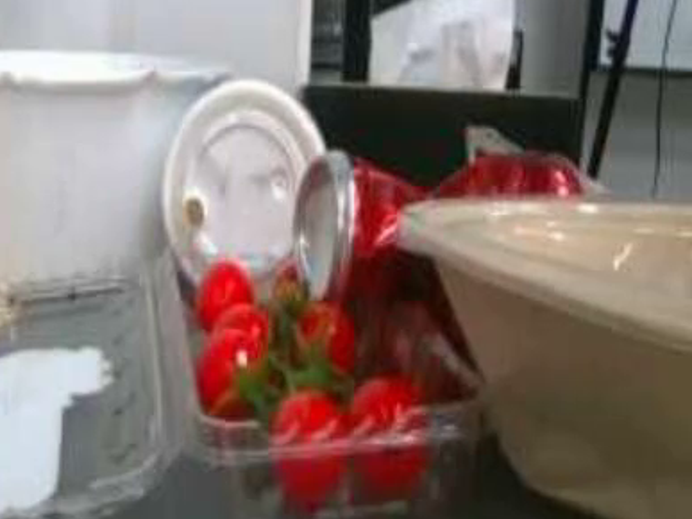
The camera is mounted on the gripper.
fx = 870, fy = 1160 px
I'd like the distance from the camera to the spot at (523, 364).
26.6 centimetres
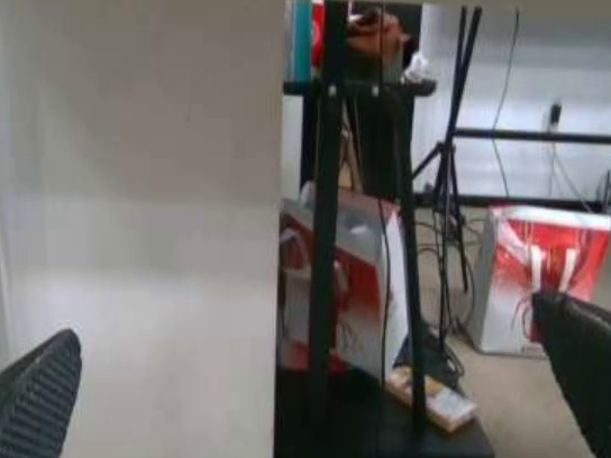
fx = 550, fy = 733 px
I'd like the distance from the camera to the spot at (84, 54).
78.8 centimetres
